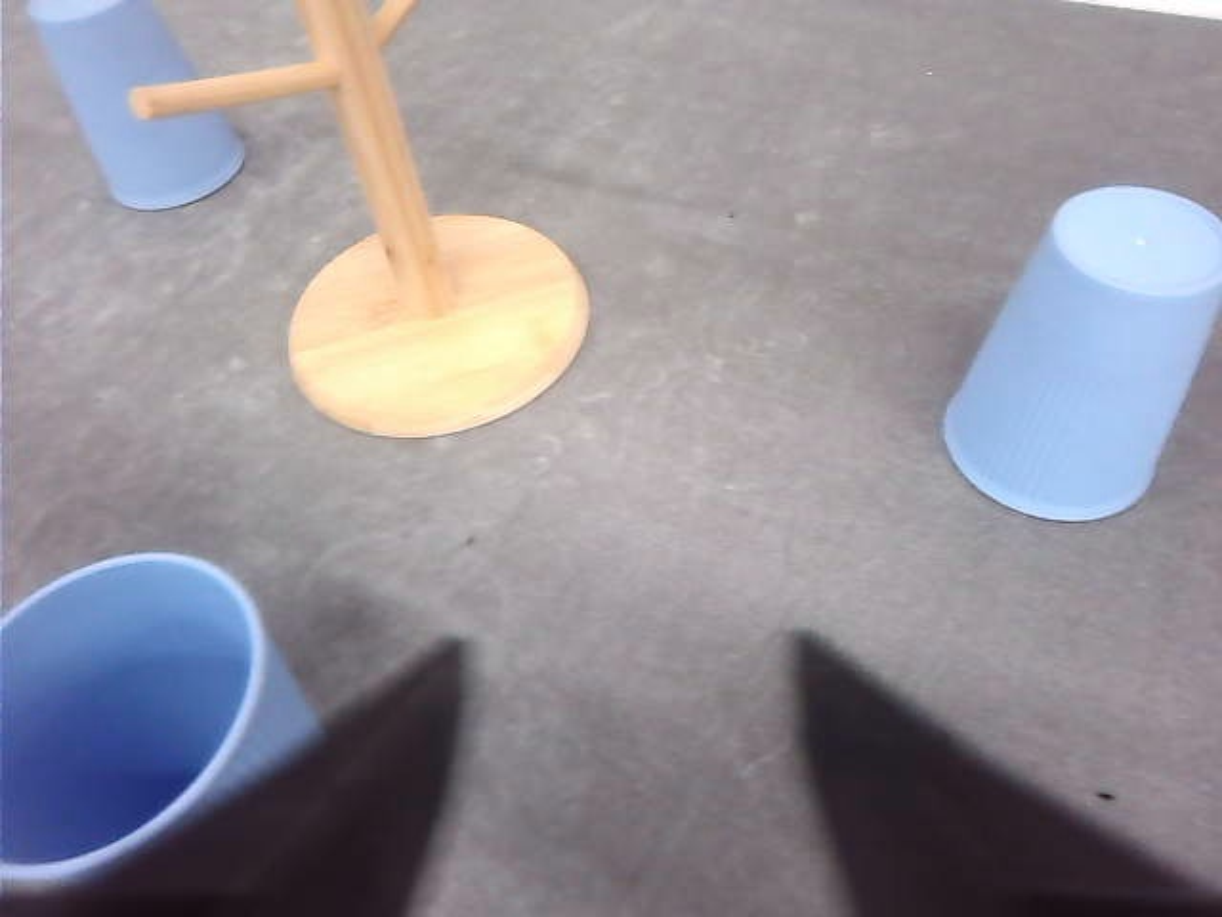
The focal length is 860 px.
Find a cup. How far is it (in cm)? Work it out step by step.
Pixel: (1062, 411)
Edge pixels: (1023, 510), (1152, 189)
Size in pixels = sqrt((1152 - 1023)**2 + (510 - 189)**2) = 346 px
Real size ~ 12.6 cm
Depth = focal length * real size / size in pixels = 860 * 12.6 / 346 = 31.3 cm
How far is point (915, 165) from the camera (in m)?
0.497
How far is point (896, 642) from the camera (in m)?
0.323
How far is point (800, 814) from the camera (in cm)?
28.9
